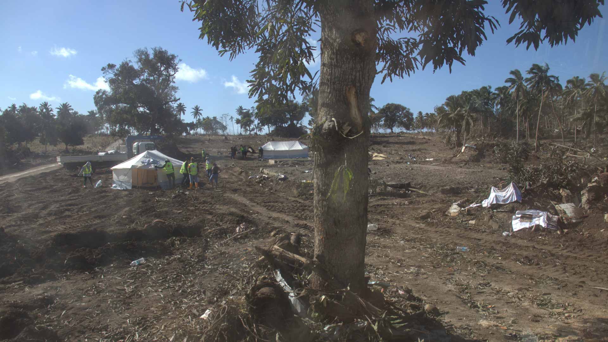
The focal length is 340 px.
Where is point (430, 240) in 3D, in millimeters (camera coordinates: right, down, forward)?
(3156, 1730, 8445)

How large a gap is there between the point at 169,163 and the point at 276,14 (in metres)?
14.9

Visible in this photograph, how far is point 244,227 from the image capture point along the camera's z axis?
9008 mm

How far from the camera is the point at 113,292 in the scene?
17.1 ft

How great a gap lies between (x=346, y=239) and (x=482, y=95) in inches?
2208

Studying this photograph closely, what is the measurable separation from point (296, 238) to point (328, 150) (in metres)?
2.94

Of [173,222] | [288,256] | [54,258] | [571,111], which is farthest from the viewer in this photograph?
[571,111]

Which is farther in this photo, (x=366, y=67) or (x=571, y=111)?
(x=571, y=111)

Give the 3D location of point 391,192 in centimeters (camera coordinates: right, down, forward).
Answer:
(374, 90, 1441)

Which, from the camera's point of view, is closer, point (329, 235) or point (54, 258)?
point (329, 235)

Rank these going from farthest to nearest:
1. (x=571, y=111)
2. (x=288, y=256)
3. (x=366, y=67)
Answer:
(x=571, y=111)
(x=288, y=256)
(x=366, y=67)

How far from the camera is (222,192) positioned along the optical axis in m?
16.0

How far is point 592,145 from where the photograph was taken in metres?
23.7

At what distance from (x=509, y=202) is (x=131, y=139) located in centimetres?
3174

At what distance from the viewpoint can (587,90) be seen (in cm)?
3678

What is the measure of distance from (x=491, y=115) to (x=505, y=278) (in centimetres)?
5313

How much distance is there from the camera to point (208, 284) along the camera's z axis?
5.34m

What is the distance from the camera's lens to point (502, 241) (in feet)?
27.2

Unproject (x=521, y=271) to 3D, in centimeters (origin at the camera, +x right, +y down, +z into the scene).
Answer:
(410, 188, 637)

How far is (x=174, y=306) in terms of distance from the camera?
15.3 feet

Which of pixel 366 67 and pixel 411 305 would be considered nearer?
pixel 366 67

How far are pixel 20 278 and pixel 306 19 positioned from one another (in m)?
6.15

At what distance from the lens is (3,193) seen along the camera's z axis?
16344 mm
